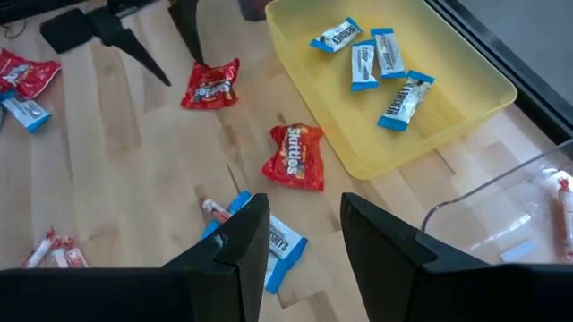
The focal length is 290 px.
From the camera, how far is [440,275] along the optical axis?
0.171 feet

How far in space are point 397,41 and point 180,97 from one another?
1.039ft

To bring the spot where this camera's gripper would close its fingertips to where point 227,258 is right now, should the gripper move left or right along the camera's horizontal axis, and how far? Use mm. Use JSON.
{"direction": "left", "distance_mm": 22}

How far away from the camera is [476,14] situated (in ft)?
1.481

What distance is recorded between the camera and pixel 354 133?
35.4 centimetres

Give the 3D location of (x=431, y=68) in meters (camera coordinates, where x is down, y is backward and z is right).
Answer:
(-0.123, -0.389, 0.196)

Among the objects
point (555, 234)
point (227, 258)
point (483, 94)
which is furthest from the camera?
point (483, 94)

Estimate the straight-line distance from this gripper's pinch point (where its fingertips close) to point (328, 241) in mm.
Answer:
202

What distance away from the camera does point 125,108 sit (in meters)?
0.385

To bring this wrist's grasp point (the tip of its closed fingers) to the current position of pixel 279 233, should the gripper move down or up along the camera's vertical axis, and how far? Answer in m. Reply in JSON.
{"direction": "down", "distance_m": 0.055}

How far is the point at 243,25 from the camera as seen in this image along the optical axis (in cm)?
44.8

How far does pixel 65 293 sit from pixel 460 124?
31.6cm

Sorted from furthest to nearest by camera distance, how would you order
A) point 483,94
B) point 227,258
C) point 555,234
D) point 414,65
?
point 414,65, point 483,94, point 555,234, point 227,258

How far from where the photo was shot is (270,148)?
348 millimetres

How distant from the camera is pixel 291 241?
0.933 ft

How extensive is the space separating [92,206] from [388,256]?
35.1 cm

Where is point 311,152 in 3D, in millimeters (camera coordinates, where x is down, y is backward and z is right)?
(-8, -332, 30)

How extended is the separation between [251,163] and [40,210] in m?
0.242

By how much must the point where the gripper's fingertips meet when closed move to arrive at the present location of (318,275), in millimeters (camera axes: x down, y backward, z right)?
(94, -174, 22)

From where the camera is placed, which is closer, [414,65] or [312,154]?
[312,154]

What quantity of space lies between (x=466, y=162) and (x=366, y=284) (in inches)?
12.20

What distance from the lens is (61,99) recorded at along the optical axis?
39.6cm

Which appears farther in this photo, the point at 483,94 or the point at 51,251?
the point at 483,94

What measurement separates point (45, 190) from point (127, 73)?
0.185 metres

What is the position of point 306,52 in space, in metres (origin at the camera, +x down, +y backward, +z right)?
(-0.153, -0.415, 0.031)

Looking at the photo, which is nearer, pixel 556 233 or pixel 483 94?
pixel 556 233

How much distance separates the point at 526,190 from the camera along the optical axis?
1.023 feet
